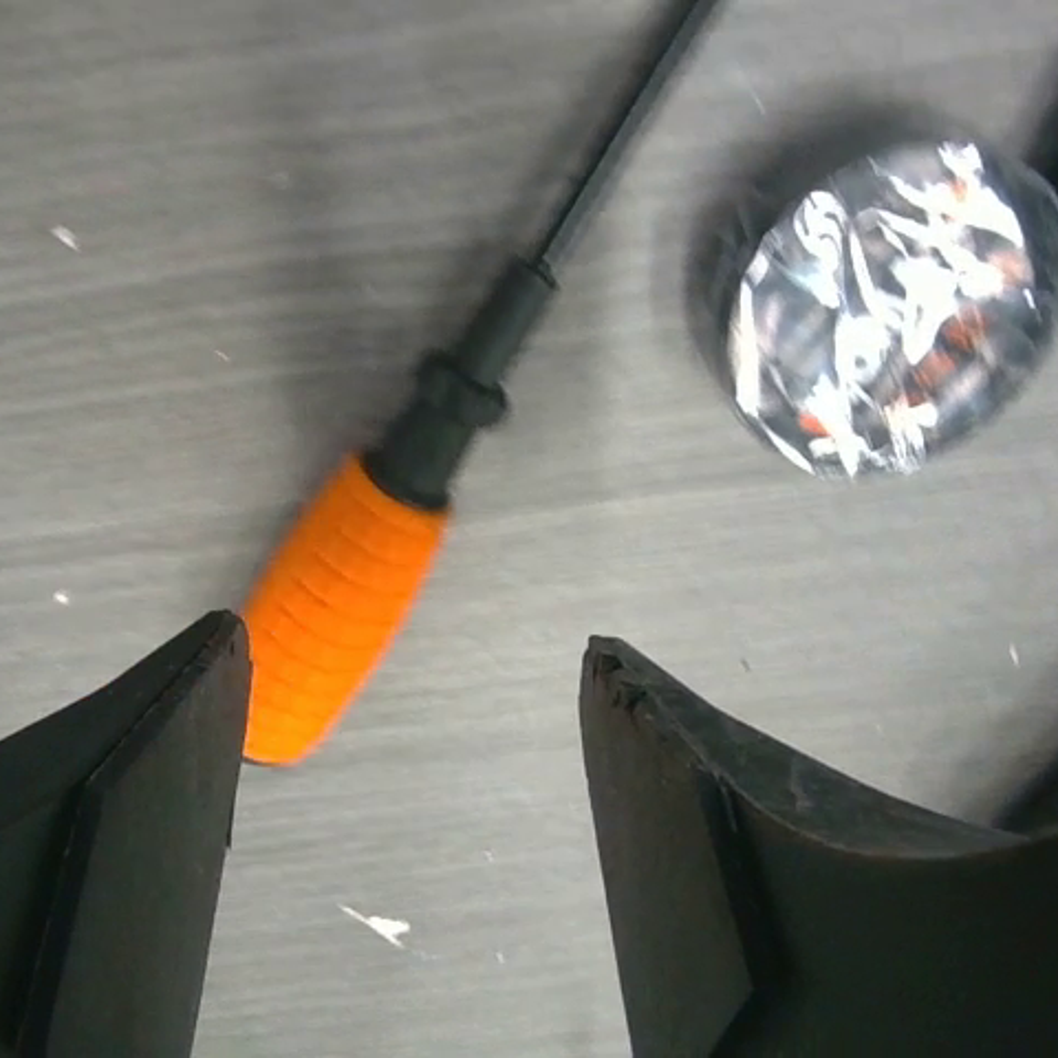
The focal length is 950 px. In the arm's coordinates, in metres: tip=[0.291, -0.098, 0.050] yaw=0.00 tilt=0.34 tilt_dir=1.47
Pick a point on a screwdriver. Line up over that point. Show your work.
Screwdriver: pixel (349, 567)
Going straight down, the gripper lands at: (406, 579)
Gap right in the picture: about -0.010 m
Gap up in the picture: about 0.003 m
Picture right, in the arm's axes = (cos(yaw), sin(yaw)) = (cos(0.00), sin(0.00)) = (1.000, 0.000)
Picture up, in the arm's axes = (-sin(yaw), cos(yaw)) = (0.000, 1.000)
Move = gap right * picture right + gap up * picture up = -0.010 * (1.000, 0.000) + 0.003 * (0.000, 1.000) = (-0.010, 0.003) m
New position = tip + move = (0.291, -0.098) + (-0.010, 0.003) = (0.281, -0.095) m
Distance to move = sqrt((-0.010)^2 + 0.003^2) = 0.010 m
Lined up already (within 0.02 m)? 0.010 < 0.02, so yes
